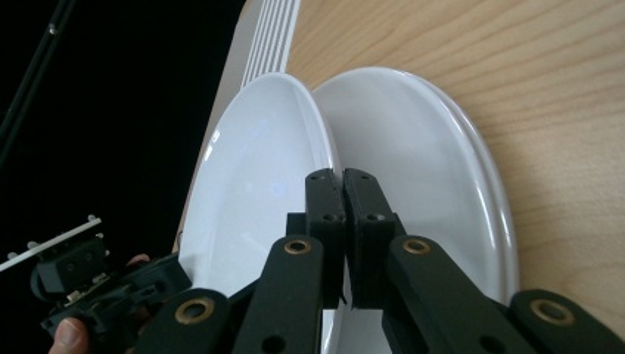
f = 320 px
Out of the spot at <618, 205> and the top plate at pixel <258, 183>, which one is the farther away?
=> The top plate at pixel <258, 183>
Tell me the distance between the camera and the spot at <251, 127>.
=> 0.201 metres
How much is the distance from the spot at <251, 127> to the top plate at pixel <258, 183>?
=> 0.036 metres
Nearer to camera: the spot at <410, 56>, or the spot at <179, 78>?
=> The spot at <410, 56>
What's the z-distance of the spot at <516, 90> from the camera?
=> 0.113 metres
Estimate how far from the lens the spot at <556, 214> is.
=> 0.093 metres
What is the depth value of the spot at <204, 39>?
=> 1.128 metres
